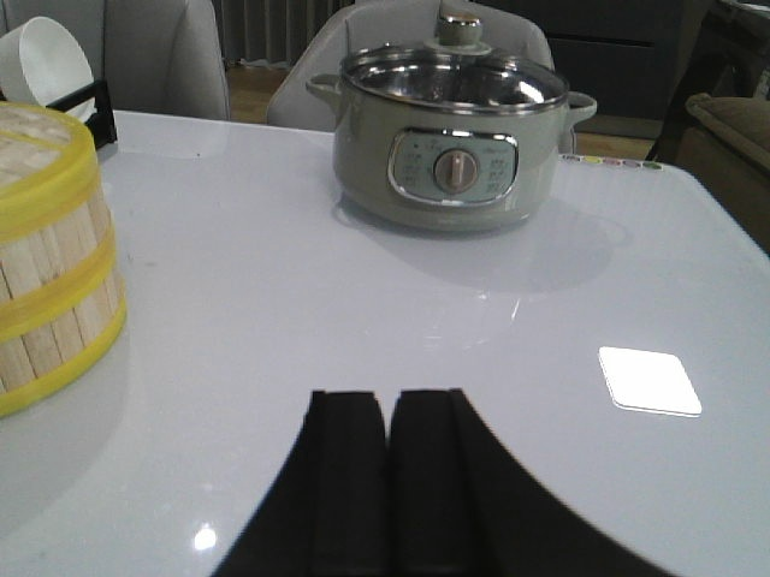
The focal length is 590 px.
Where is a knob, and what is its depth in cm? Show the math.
Pixel: (455, 168)
Endpoints: (455, 149), (455, 194)
Apparent size = 194 - 149 = 45 px
Real size ~ 4.1 cm
Depth = focal length * real size / apparent size = 590 * 4.1 / 45 = 53.8 cm
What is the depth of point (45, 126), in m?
0.41
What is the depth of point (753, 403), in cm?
43.7
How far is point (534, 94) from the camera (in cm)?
63.0
